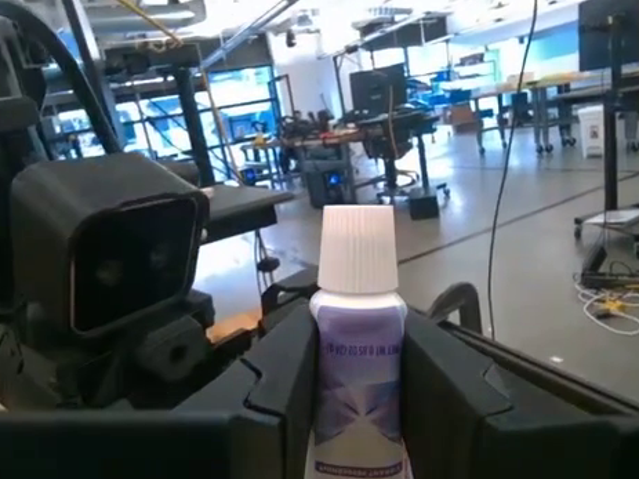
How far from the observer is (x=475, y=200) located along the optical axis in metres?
4.385

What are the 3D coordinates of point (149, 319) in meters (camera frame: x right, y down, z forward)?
(-0.058, 0.028, 0.154)

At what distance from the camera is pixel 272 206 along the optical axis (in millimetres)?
975

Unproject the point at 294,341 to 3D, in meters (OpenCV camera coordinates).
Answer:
(-0.005, 0.019, 0.082)

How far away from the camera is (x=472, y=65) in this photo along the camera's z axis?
16.690 ft

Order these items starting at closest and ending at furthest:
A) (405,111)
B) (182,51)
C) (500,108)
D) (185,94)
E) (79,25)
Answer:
(79,25) → (182,51) → (185,94) → (405,111) → (500,108)

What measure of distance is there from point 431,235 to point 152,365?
367.0 cm

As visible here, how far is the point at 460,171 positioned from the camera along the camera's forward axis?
205.82 inches

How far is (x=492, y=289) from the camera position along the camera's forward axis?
2.543 metres

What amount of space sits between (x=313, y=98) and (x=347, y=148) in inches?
41.95

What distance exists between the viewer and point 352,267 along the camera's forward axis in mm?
95

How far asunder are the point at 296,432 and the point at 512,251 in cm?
322.0

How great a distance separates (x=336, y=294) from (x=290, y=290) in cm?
10.0

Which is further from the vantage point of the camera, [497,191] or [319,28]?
[319,28]

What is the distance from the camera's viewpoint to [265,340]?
0.272ft

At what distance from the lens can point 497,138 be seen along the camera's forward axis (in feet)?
17.367

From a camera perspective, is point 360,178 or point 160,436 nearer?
point 160,436

